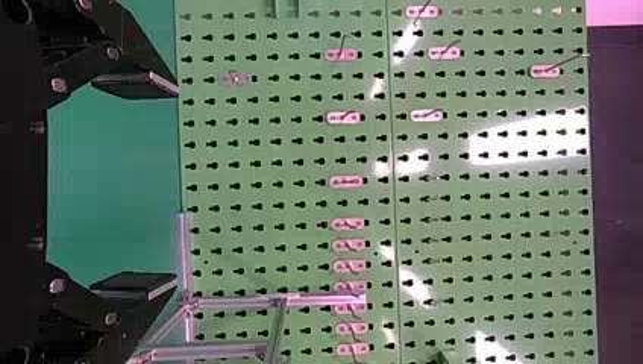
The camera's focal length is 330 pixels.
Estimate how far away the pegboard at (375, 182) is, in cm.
80.2
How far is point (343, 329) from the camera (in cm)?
77.5
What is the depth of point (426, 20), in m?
0.783
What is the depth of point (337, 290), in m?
0.775
